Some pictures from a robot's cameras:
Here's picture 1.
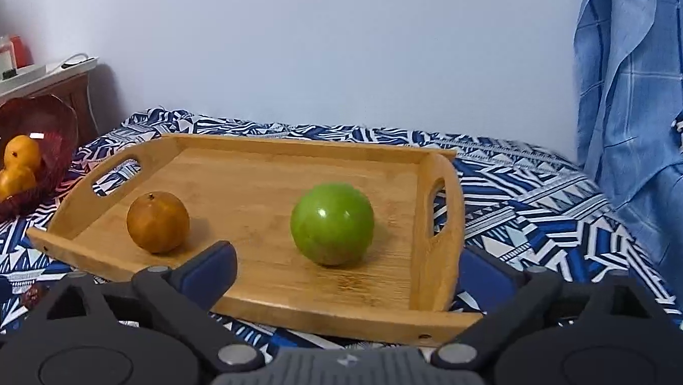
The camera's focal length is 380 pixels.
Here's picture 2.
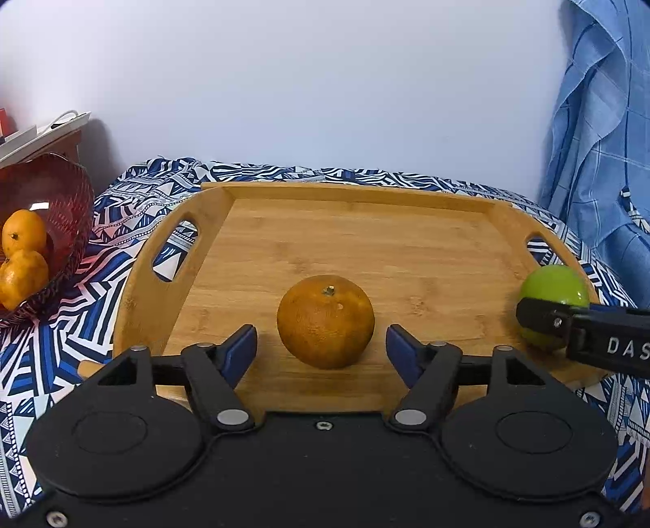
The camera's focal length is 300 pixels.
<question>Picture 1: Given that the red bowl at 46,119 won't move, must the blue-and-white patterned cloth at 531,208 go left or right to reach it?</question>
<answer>left</answer>
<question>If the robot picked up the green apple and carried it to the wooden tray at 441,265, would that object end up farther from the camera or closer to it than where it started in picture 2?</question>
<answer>farther</answer>
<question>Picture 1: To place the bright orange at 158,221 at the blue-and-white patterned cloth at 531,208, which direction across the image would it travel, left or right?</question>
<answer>right</answer>
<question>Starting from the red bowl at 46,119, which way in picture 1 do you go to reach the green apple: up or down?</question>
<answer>down</answer>
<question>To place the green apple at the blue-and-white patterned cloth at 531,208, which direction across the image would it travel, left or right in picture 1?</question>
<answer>right</answer>
